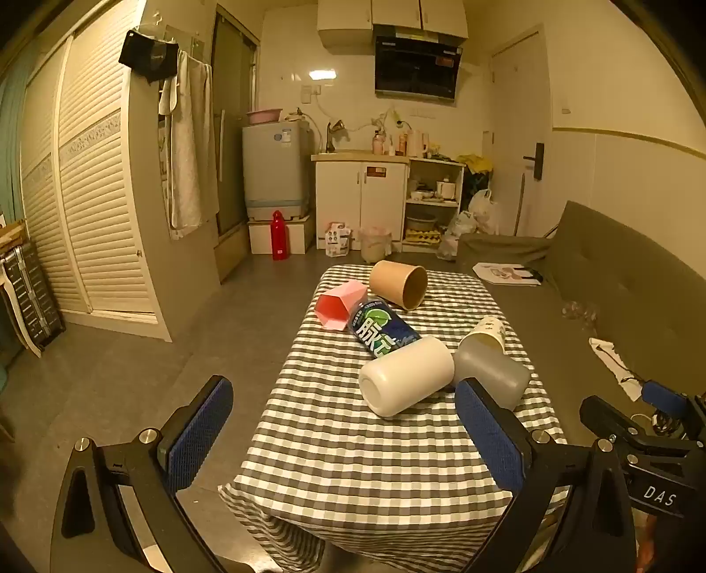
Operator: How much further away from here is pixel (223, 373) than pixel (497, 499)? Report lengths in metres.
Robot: About 0.834 meters
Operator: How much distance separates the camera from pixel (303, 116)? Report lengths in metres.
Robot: About 2.008 meters
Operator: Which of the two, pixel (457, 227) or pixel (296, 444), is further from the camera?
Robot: Pixel (457, 227)
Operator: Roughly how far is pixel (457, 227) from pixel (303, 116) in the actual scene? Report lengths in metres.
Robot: About 1.666 meters
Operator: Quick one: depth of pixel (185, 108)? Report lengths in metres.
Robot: About 0.897 meters
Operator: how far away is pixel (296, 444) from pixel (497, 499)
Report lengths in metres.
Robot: About 0.228 meters
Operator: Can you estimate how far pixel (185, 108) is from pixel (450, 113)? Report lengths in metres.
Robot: About 2.147 meters
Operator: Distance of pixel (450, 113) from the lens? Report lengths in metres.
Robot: About 1.891 meters
